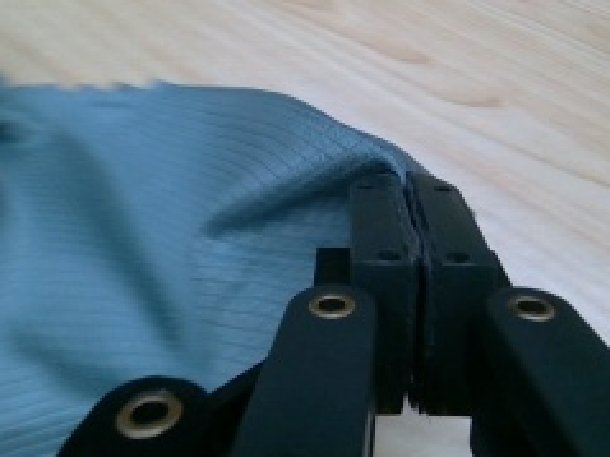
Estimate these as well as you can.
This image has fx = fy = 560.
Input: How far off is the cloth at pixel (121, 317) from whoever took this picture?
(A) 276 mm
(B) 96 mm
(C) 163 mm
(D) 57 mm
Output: C
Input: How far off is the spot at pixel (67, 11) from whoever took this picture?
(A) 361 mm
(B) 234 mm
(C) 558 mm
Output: B
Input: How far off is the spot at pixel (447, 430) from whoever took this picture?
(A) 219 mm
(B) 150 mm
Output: B
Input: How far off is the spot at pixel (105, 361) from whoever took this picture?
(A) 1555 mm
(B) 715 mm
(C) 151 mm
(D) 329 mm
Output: C
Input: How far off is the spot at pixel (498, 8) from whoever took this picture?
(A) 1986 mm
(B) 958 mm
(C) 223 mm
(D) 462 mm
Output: C
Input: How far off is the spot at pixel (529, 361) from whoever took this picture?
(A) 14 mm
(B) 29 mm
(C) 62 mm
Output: C
